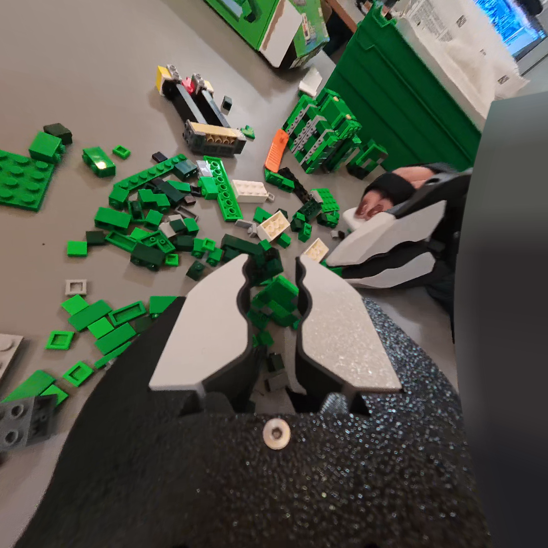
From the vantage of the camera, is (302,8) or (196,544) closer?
(196,544)

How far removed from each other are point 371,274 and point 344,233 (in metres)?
0.106

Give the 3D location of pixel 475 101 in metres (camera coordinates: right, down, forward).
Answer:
(0.288, -0.246, 0.329)

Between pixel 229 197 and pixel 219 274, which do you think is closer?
pixel 219 274

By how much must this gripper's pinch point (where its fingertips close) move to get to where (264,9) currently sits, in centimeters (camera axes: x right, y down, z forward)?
(-1.4, -35.6, 17.4)

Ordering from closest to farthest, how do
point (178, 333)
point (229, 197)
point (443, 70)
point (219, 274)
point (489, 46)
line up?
point (178, 333) → point (219, 274) → point (229, 197) → point (443, 70) → point (489, 46)

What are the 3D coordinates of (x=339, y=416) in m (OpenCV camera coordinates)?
(0.015, 0.033, 0.053)

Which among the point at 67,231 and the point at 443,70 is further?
the point at 443,70

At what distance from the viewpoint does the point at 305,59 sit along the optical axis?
38.6 centimetres

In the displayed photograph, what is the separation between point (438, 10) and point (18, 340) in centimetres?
61.9

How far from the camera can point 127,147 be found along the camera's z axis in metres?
0.167

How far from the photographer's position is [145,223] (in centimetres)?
14.6

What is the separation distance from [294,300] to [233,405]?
2.74 inches

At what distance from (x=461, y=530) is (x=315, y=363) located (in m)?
0.039

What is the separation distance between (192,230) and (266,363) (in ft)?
0.338

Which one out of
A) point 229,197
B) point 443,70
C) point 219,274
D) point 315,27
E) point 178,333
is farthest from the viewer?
point 315,27

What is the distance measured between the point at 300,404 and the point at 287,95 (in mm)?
412

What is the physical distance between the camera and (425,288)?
1.071 ft

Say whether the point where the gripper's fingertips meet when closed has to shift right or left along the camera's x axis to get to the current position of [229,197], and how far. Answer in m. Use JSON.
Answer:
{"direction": "left", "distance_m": 0.038}

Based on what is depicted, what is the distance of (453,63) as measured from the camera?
12.38 inches

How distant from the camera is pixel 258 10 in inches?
12.60

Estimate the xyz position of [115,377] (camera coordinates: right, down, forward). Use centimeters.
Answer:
(-4.4, 2.9, 6.4)

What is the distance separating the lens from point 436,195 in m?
0.160

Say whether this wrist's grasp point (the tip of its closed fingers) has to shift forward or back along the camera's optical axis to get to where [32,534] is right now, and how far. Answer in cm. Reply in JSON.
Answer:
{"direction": "back", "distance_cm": 10.4}

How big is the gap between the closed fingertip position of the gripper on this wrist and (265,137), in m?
0.197

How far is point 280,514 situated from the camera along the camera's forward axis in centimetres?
3.9

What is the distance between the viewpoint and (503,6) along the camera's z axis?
334.6cm
